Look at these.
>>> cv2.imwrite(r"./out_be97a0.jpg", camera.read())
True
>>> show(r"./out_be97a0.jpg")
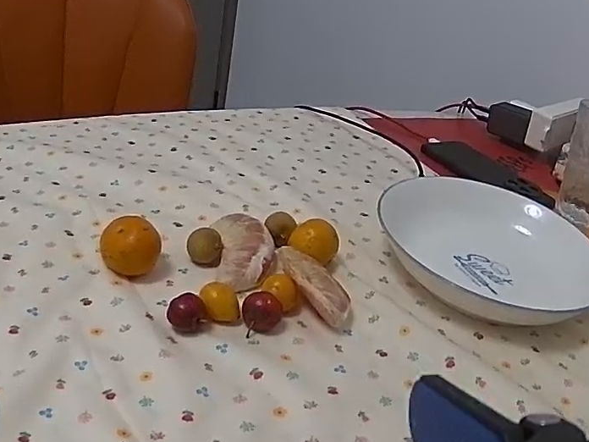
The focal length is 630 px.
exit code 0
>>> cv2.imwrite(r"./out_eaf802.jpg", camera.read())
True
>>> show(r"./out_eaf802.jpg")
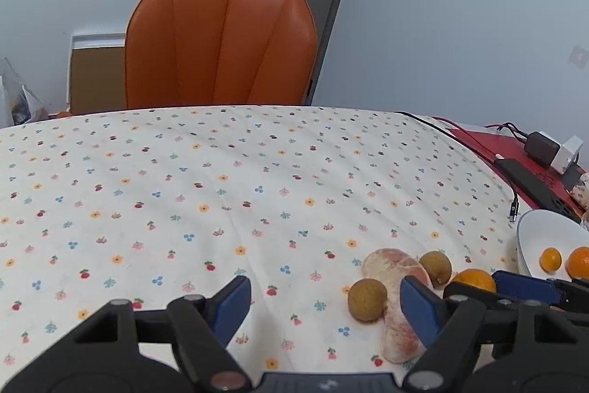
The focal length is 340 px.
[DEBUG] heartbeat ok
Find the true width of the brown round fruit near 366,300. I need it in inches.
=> about 1.0 inches
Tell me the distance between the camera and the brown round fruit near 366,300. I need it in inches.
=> about 8.0 inches
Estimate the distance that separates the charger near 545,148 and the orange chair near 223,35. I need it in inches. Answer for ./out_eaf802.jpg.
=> about 31.2 inches
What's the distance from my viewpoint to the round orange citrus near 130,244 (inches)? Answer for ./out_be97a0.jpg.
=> about 16.8 inches
